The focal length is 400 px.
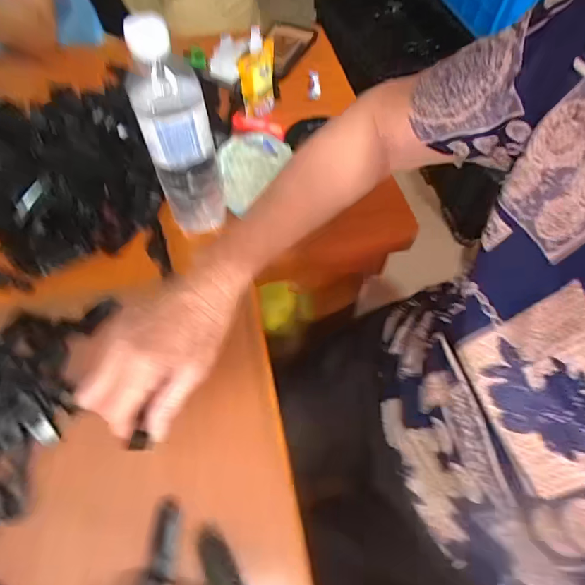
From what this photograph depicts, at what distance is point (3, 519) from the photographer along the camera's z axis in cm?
31.9

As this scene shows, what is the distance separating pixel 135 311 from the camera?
0.316m

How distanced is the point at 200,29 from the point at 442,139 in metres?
0.983

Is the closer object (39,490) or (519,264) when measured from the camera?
(519,264)

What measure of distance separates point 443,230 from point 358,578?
1232 mm

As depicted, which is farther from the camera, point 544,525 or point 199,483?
point 199,483

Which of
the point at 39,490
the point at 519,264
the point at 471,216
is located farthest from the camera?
the point at 471,216

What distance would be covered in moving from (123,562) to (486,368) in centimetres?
30.3

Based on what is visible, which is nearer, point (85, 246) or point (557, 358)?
point (557, 358)

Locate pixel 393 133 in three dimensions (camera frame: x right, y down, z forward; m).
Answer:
(0.087, -0.137, 0.329)

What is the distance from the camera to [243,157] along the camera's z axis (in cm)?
42.9

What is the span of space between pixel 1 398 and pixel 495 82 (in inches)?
17.74

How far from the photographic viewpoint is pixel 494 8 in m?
1.224

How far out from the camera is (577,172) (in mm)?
209

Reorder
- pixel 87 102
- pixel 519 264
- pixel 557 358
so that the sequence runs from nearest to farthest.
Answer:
1. pixel 557 358
2. pixel 519 264
3. pixel 87 102

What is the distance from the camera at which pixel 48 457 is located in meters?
0.343

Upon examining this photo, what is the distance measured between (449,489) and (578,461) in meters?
0.131

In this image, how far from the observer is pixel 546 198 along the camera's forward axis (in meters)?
0.227

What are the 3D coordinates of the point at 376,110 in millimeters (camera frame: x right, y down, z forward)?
(71, -155, 325)

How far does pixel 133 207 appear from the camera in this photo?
442mm

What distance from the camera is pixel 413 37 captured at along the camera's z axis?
5.216ft

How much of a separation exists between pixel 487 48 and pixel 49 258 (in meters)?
0.435

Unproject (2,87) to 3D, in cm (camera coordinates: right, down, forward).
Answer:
(-47.1, -33.5, 64.2)
